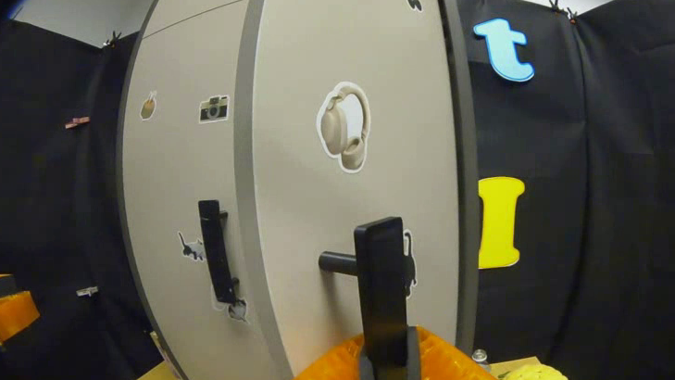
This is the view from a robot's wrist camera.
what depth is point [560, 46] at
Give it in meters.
0.525 meters
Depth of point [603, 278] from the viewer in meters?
0.495 meters
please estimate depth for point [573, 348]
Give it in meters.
0.511 meters
